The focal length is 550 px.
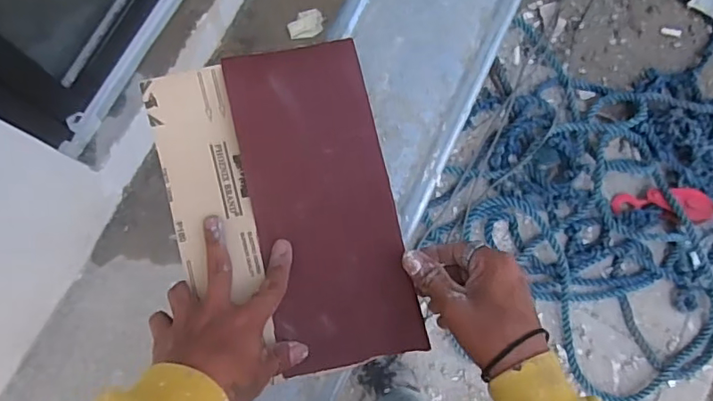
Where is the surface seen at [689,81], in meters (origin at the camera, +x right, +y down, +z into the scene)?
(0.864, -0.309, 1.417)

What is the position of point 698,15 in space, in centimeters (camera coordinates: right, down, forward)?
(91.9, -49.7, 146.8)

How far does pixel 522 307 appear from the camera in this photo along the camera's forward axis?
0.374 meters

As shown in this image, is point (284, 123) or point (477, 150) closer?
point (284, 123)

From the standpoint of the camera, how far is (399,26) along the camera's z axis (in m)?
0.493

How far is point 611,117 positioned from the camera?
4.457 feet

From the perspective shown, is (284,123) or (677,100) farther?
(677,100)

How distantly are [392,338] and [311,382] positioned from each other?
74 millimetres

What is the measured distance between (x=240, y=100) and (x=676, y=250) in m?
1.221

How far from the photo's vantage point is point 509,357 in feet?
1.156

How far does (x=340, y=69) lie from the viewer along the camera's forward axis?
1.517 feet

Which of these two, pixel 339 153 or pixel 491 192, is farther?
pixel 491 192

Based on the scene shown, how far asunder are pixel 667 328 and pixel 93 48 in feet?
4.515

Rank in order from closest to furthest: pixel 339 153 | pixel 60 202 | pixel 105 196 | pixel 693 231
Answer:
pixel 339 153 < pixel 60 202 < pixel 105 196 < pixel 693 231

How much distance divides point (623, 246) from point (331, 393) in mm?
1081

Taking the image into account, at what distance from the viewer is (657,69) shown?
143.8cm

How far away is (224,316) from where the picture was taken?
0.396 m

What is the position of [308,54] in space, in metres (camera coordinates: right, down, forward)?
(-0.040, -0.123, 0.462)

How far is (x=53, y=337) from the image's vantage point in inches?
44.64

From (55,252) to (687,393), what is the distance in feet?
4.592

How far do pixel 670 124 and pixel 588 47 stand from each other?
0.285 metres

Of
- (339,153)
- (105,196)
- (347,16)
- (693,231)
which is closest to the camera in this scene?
(339,153)

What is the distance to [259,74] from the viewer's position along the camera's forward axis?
0.454m
